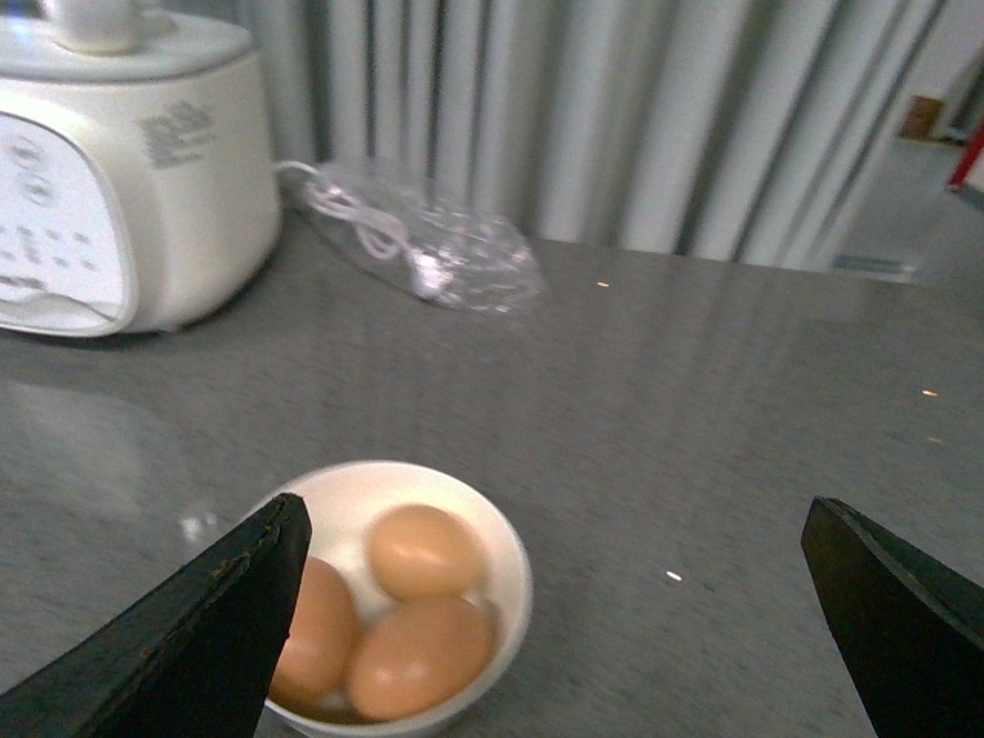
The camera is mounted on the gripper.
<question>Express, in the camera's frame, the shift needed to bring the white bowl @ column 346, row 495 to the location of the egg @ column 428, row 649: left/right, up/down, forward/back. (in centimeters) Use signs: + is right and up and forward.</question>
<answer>[4.4, -4.3, -6.2]</answer>
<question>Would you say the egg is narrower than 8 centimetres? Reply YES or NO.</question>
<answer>YES</answer>
